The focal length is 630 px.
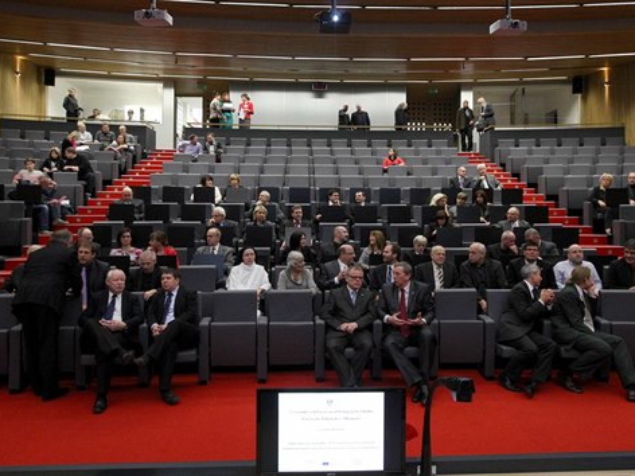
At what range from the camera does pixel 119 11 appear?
9694 mm

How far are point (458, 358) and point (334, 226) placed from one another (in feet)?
9.11

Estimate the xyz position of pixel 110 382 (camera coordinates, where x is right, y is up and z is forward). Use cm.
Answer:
(-151, -106, 462)

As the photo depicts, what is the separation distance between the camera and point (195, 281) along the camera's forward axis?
5.25 m

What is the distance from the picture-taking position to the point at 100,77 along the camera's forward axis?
14978 millimetres

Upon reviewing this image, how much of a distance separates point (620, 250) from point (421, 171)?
143 inches

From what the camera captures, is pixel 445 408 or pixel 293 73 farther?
pixel 293 73

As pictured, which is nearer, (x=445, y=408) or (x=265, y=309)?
(x=445, y=408)

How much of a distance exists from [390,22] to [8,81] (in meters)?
7.82

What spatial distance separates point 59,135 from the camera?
11.9 metres

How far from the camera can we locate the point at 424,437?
1.96 m

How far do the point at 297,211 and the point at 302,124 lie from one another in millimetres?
8952

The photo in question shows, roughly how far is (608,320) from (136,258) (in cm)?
403

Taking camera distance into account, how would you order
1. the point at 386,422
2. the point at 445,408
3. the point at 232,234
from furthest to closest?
the point at 232,234 → the point at 445,408 → the point at 386,422

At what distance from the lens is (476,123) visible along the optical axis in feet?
42.7

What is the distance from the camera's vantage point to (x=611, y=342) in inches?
171

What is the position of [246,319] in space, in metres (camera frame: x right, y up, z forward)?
(-0.53, -0.61, 4.71)

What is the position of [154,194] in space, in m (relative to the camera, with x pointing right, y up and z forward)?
(-2.26, 0.60, 8.72)

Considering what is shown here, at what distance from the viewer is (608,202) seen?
7.86m

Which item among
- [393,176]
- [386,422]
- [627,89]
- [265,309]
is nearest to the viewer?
[386,422]

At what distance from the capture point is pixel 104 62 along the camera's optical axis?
13246 millimetres

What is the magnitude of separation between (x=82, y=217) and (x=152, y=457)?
5630 millimetres

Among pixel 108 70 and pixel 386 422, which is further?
pixel 108 70
